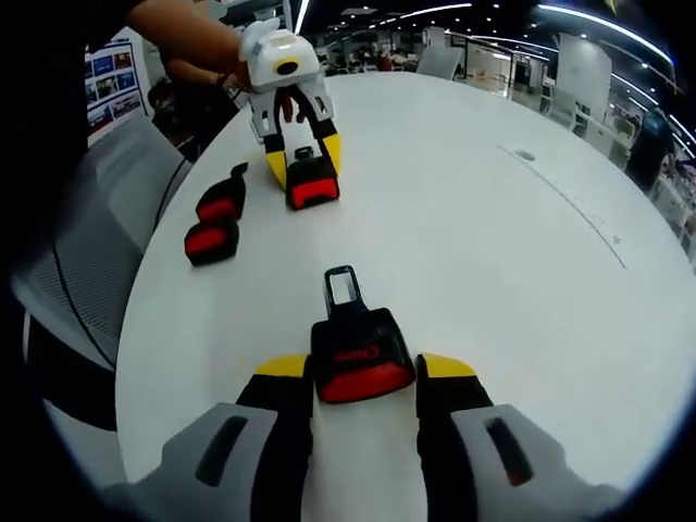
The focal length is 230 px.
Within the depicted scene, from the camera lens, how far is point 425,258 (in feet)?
0.585

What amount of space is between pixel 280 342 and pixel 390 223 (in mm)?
138

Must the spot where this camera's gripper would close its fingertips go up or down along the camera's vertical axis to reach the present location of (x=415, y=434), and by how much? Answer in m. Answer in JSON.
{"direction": "down", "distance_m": 0.037}

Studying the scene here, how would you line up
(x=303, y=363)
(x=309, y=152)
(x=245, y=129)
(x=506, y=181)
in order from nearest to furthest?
(x=303, y=363) < (x=506, y=181) < (x=309, y=152) < (x=245, y=129)

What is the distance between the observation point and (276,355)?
134mm

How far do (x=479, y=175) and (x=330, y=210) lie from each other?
202 mm

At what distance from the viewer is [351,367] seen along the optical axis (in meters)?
0.104

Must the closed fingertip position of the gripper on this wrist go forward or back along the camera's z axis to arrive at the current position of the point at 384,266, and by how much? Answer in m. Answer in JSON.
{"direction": "forward", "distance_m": 0.050}

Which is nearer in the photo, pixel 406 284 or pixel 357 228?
pixel 406 284

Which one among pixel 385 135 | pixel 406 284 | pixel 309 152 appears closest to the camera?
pixel 406 284

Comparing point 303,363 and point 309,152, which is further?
point 309,152

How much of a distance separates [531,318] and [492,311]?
3.6 centimetres

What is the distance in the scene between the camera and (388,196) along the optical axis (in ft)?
0.774

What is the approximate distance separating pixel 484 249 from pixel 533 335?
0.086 metres

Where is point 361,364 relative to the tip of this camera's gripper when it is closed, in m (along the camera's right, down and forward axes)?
(-0.001, -0.009, -0.021)

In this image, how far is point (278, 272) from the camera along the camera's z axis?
0.590 feet

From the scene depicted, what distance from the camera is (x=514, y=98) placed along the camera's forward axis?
10.361ft

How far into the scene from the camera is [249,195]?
0.265 m

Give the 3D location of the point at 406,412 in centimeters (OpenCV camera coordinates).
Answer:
(2.9, 8.8, 10.6)

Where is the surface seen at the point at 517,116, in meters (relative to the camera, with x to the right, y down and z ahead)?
(0.513, -0.446, 0.493)

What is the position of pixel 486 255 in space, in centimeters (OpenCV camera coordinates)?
(11.2, -0.2, 17.5)

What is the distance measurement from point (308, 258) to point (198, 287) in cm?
10.9

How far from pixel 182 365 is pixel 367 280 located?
16.3 cm

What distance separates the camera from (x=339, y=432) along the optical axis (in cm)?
10.1

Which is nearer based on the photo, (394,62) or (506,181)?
(506,181)

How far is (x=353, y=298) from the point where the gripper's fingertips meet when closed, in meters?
0.045

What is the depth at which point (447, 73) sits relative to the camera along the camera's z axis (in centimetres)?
101.9
